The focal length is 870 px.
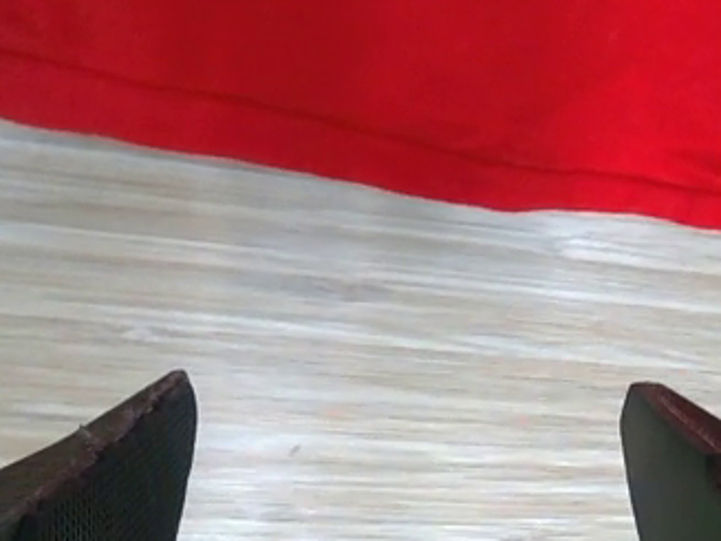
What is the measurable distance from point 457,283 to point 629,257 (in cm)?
4.2

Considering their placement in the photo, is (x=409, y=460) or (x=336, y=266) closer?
(x=336, y=266)

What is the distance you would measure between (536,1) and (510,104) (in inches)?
0.84

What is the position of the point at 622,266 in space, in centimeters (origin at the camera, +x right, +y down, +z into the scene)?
(6.2, -0.1, 20.2)

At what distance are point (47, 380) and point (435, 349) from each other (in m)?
0.09

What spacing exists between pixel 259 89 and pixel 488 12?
4.7cm

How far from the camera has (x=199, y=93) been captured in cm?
17.0

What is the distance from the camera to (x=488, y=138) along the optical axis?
18.2 cm

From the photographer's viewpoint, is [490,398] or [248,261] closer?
[248,261]

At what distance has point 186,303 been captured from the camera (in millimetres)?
193

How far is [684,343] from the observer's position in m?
0.21

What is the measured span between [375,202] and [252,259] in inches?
1.16

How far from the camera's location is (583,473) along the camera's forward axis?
0.23 m

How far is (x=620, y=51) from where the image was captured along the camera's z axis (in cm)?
17.6

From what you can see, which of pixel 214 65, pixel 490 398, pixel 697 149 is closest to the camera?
pixel 214 65

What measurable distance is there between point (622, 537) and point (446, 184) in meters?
0.13

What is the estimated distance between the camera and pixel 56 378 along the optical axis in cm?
19.8

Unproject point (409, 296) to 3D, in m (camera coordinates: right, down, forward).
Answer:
(0.011, 0.006, 0.199)

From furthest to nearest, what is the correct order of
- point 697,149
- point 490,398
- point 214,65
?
point 490,398
point 697,149
point 214,65

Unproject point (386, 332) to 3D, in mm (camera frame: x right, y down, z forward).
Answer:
(6, 14, 203)

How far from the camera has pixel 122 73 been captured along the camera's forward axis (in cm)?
16.7

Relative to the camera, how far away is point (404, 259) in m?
0.19

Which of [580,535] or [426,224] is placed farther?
[580,535]
